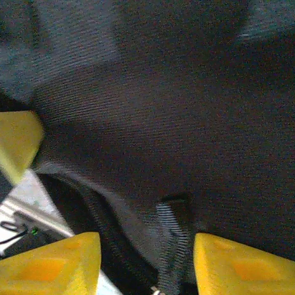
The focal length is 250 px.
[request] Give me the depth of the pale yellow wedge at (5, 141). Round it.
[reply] Close to 0.11 meters.
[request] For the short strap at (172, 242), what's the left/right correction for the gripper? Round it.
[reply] 0.01 meters to the right, roughly.
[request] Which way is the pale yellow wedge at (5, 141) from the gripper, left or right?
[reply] Easy: left.
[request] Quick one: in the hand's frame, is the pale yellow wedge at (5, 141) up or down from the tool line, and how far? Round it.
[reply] Approximately 0.03 meters up.
